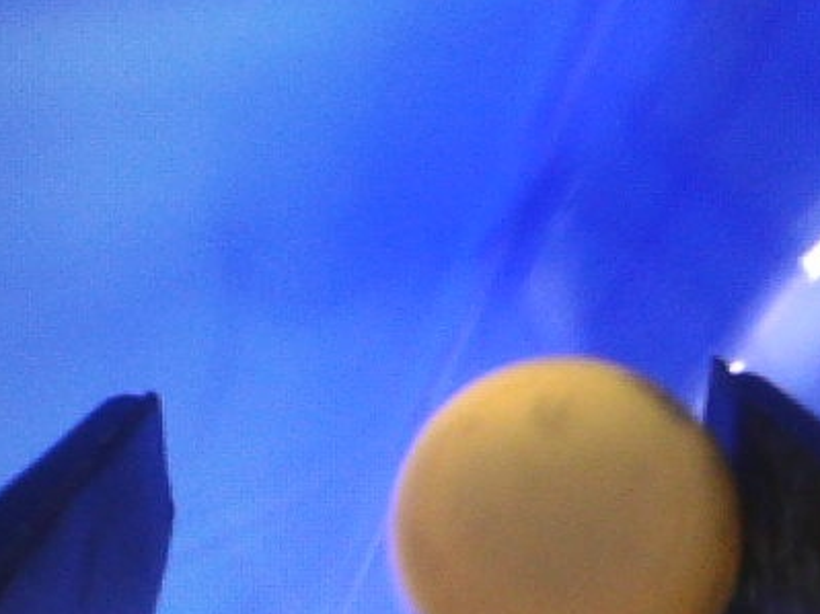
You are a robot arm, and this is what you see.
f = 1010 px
> Which side would I find the yellow button @ (x=562, y=524) on relative to my fingers, left or right? Reply in plain English.
Right, no doubt.
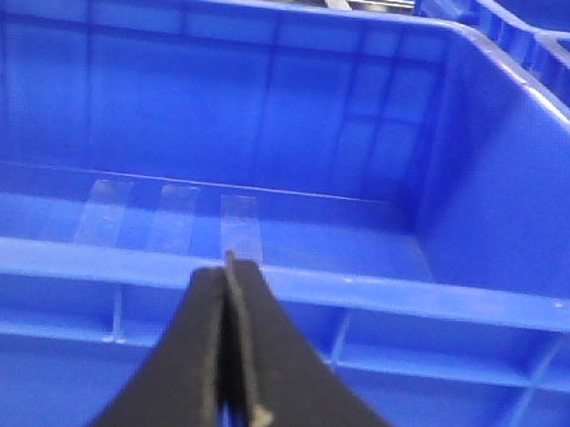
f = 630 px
> Which side would I find the box @ (x=3, y=247) on relative to my fingers, left or right? Reply in plain English.
Left, no doubt.
